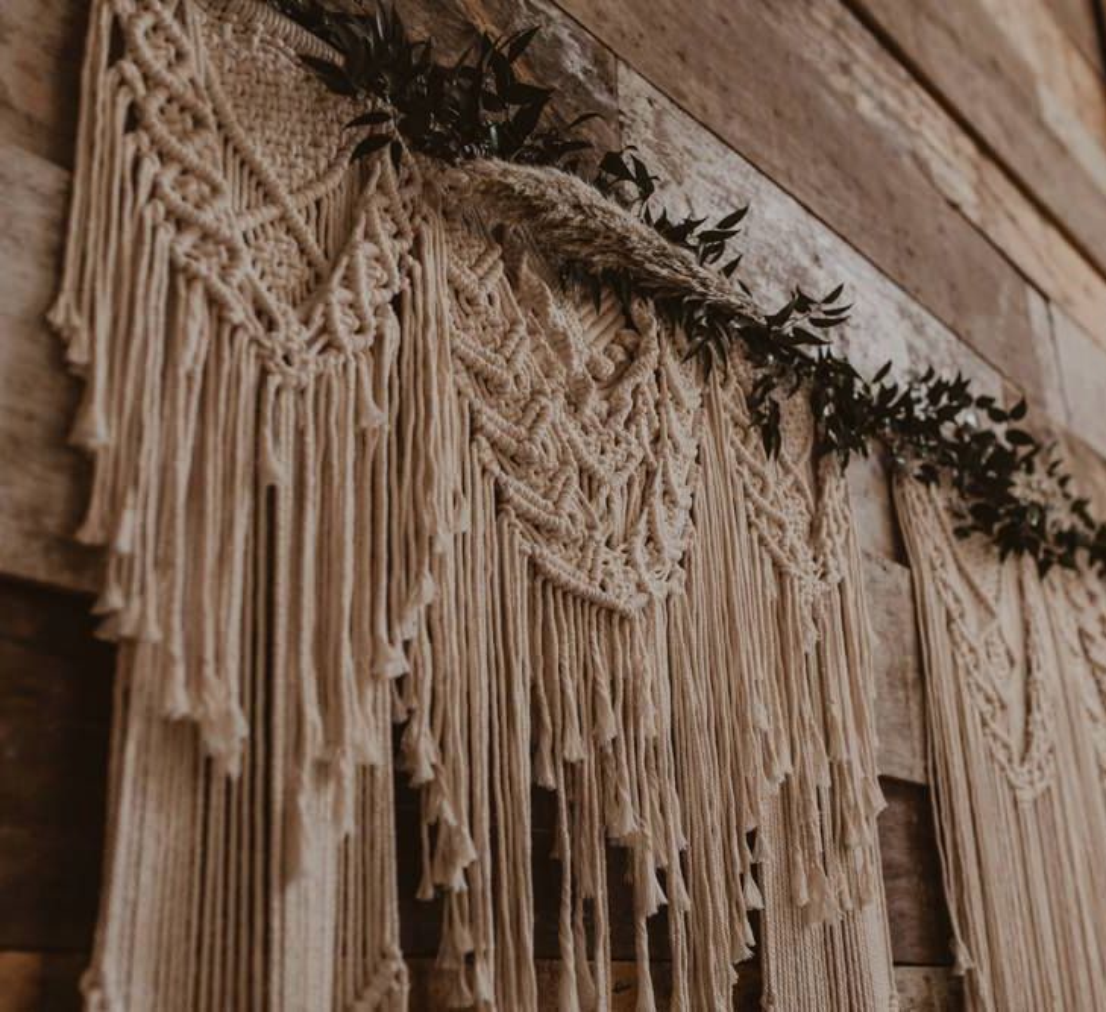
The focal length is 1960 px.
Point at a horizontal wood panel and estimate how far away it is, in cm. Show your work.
Position in the image: (914, 877)
Edge pixels: (901, 782), (924, 964)
Size in pixels = √((924 − 901)² + (964 − 782)²) = 183 px
True size ≈ 13.8 cm
Distance from the camera = focal length × true size ÷ size in pixels = 1960 × 13.8 ÷ 183 = 147.8 cm
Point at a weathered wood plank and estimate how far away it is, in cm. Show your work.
Position in the image: (897, 672)
Edge pixels: (885, 560), (912, 782)
Size in pixels = √((912 − 885)² + (782 − 560)²) = 224 px
True size ≈ 17.3 cm
Distance from the camera = focal length × true size ÷ size in pixels = 1960 × 17.3 ÷ 224 = 151.4 cm
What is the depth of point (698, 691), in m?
1.255
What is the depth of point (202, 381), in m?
1.050
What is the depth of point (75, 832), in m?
0.998
